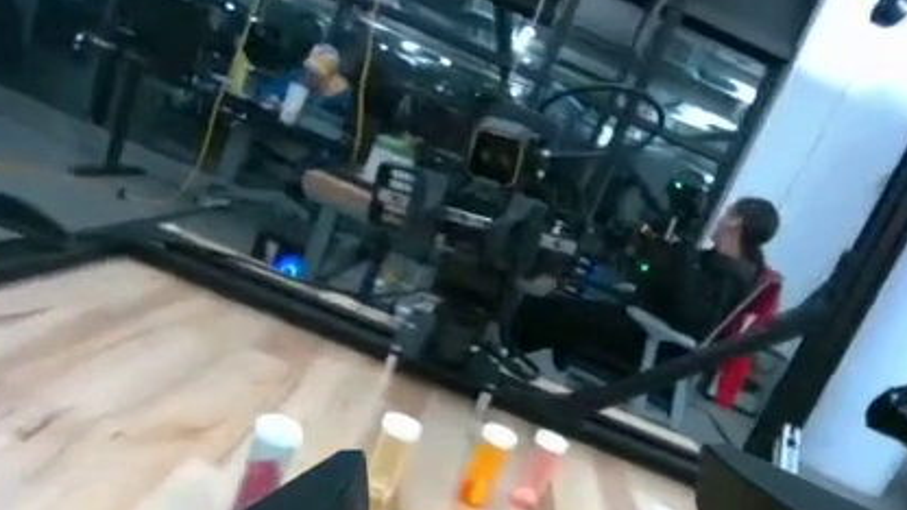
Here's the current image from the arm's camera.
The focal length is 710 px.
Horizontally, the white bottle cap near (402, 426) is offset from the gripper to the left.
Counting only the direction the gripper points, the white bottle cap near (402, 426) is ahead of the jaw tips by 33.1 centimetres.
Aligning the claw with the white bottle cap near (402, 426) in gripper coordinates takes 5.3 centimetres to the left and 15.0 centimetres down.
